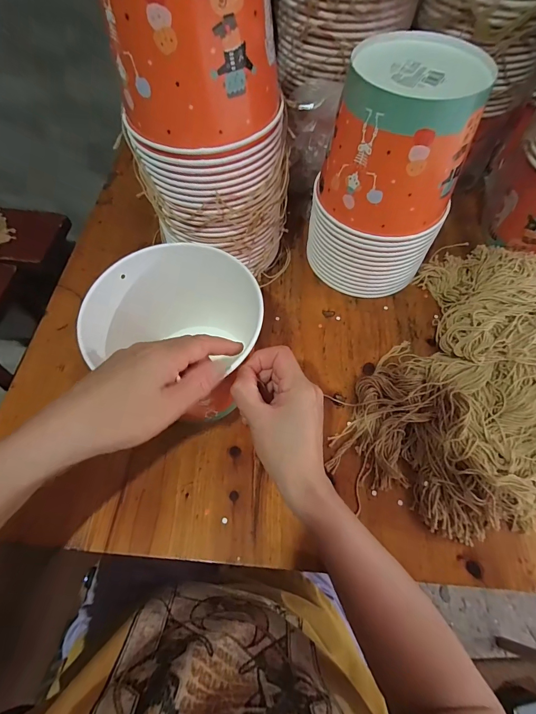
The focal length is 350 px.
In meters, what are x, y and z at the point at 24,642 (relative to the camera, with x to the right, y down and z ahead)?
(-0.362, 0.424, 0.512)

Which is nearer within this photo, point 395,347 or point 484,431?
point 484,431

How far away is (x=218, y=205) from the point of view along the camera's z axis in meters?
0.371

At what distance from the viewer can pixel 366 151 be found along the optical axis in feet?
1.091

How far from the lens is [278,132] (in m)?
0.372

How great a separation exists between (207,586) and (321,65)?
61.7 cm

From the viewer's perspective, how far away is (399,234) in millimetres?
387

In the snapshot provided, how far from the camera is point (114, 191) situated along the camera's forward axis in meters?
0.580

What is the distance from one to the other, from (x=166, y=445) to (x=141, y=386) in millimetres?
192

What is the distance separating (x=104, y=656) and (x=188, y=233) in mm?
401

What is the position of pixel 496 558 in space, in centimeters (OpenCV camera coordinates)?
(22.4, 19.8, 33.8)

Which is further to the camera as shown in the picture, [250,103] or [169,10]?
[250,103]

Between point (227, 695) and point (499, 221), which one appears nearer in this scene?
point (227, 695)

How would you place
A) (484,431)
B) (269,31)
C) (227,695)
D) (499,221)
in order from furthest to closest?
(499,221) → (484,431) → (269,31) → (227,695)

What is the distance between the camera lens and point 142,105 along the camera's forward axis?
30.6 centimetres

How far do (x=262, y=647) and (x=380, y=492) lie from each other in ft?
0.580

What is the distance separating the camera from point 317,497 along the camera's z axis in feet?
0.886

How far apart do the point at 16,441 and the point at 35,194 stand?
1075 millimetres

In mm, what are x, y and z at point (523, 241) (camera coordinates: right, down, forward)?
(350, -159, 474)

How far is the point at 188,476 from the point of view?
37.5 cm

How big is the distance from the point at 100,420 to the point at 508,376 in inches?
15.47

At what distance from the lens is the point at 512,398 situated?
14.14 inches

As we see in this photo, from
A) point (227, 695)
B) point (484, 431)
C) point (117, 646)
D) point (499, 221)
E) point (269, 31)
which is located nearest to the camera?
point (227, 695)
